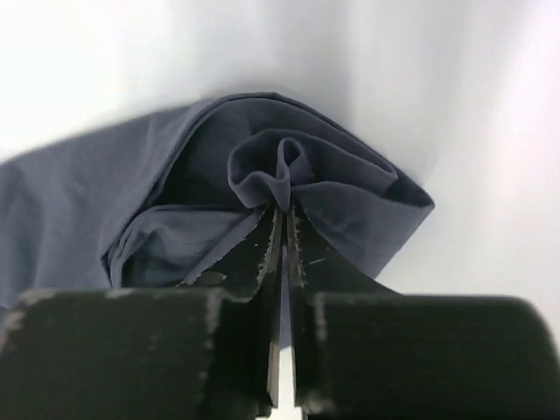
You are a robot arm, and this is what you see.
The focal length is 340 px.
* **measured depth of the point at x=123, y=240:** 6.8 inches
* **measured depth of the point at x=532, y=143:** 5.9 inches
* **measured depth of the point at x=66, y=89:** 7.5 inches
* **measured depth of the point at x=388, y=171:** 5.9 inches
* **measured depth of the point at x=443, y=52:** 5.9 inches
* **measured depth of the point at x=195, y=94:** 7.0 inches
